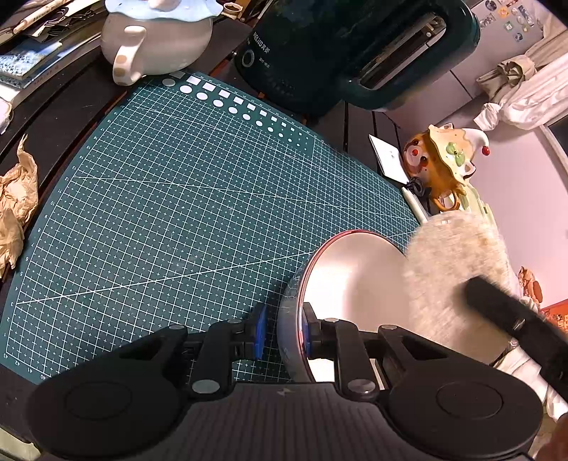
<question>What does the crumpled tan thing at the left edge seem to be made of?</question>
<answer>It looks like it is made of crumpled brown paper.</answer>
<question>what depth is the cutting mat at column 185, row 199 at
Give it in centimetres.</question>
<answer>17.1 cm</answer>
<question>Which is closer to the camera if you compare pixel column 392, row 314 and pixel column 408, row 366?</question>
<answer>pixel column 408, row 366</answer>
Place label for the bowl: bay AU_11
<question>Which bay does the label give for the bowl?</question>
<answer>Bay AU_11</answer>
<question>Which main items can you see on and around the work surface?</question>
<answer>Green grid mat, white bowl, dark kettle, cup, crumpled paper, colorful figurine</answer>
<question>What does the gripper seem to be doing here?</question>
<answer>Moving a pale, fuzzy object at a bowl</answer>
